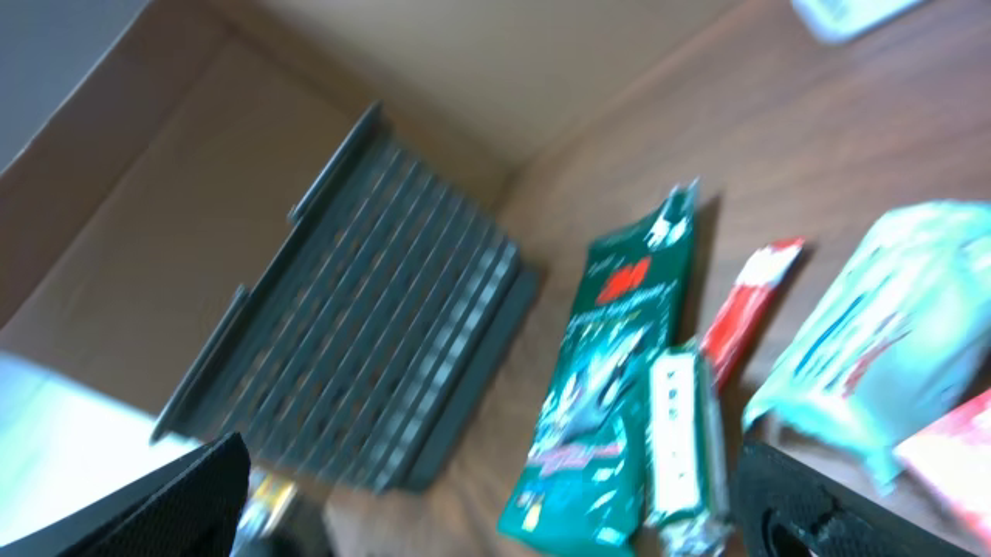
Q: What's the camera's distance to the packet @ (875, 365), in inches? Round it. Write numbers in words.
A: Eight inches.
Q: Need the left-right offset of the packet @ (875, 365) wrt the fingertips. Use inches. Round it. Write numbers in words.
A: Right: six inches.
Q: How far ahead along the tool axis is the red stick sachet @ (768, 263) from the TCP, in inches? Round it. Write numbers in words.
A: Eight inches.
Q: Is the red stick sachet @ (768, 263) to the gripper's left or to its right?
A: Right.
